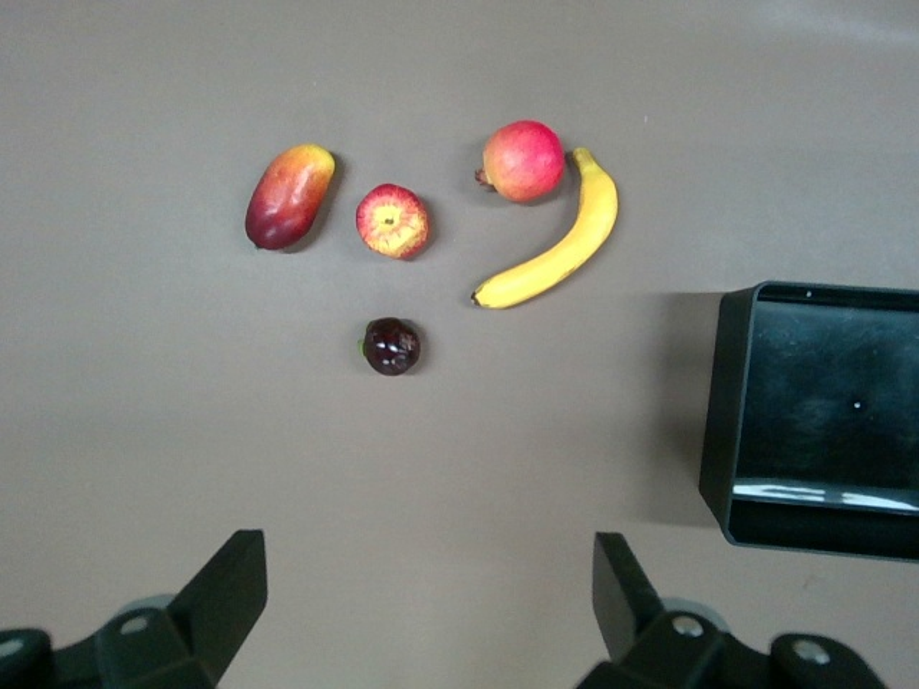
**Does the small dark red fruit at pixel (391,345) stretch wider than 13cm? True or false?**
False

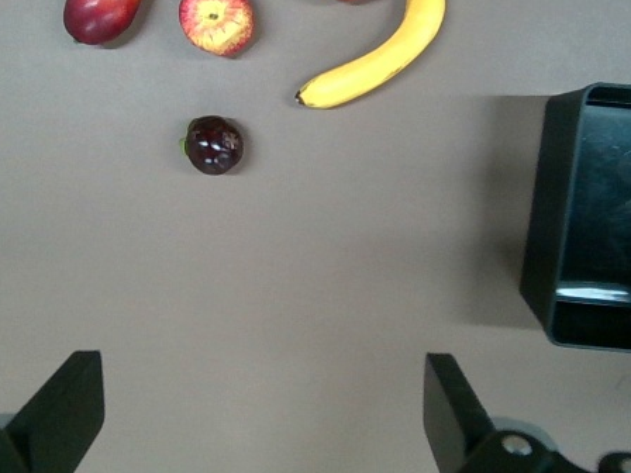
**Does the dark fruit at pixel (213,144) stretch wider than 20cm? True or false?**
False

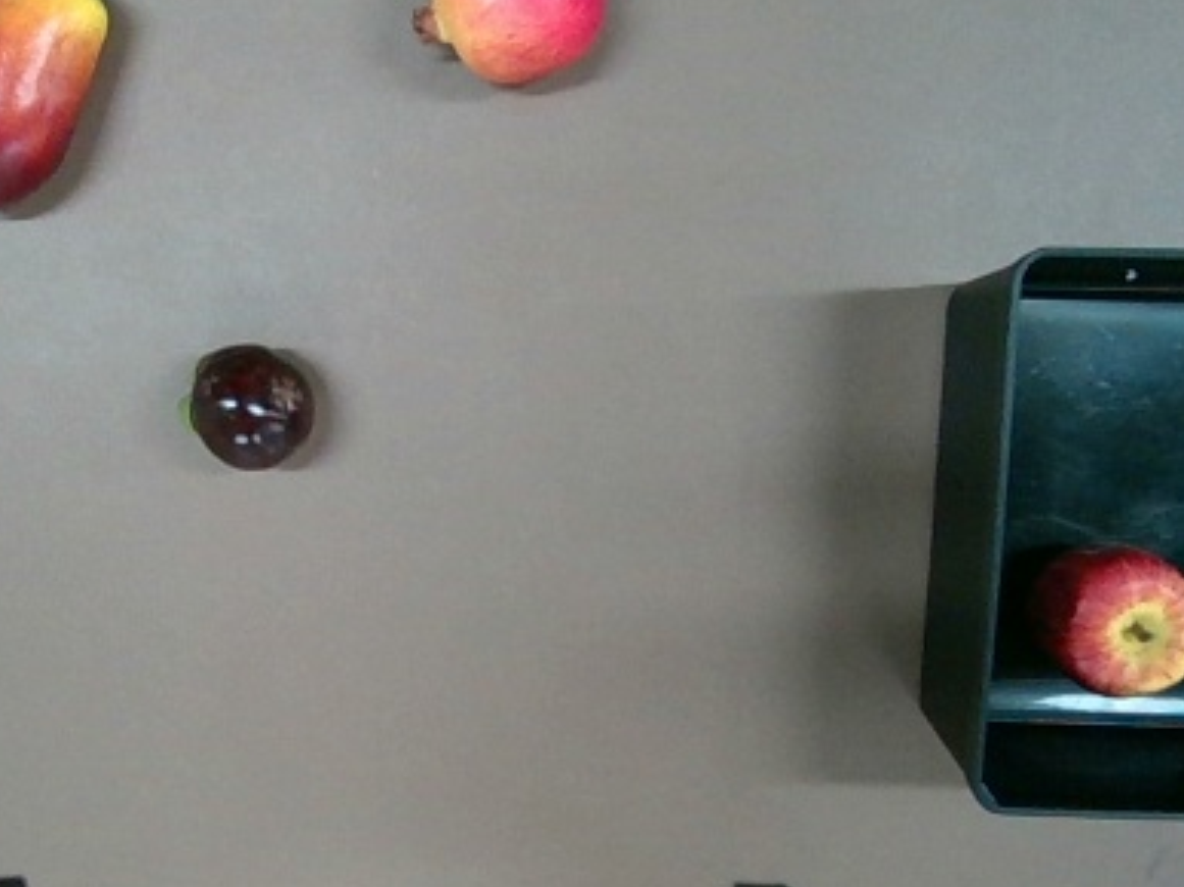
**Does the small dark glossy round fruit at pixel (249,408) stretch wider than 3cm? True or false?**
True

